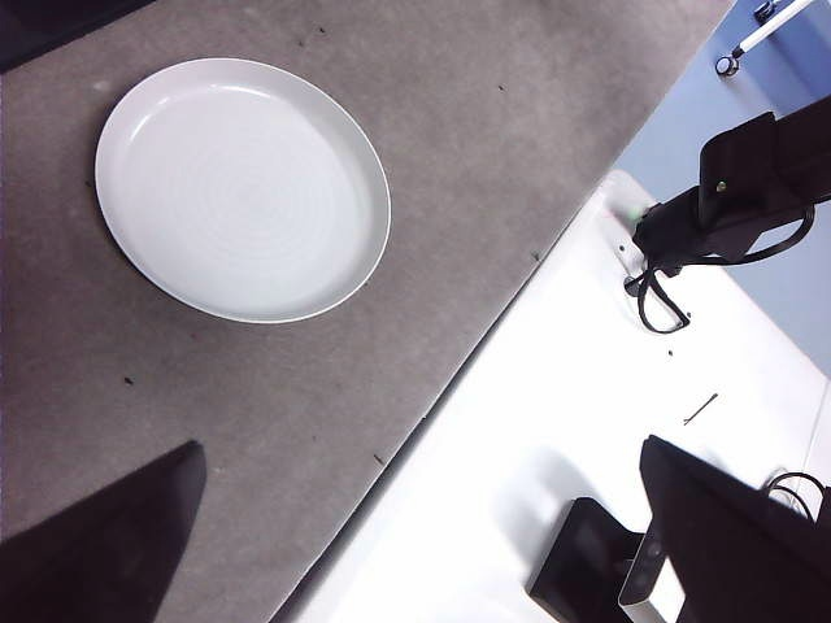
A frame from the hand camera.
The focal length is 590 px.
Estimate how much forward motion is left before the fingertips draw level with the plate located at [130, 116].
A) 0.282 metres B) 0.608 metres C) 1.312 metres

A)

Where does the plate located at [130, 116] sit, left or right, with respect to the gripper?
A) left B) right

A)

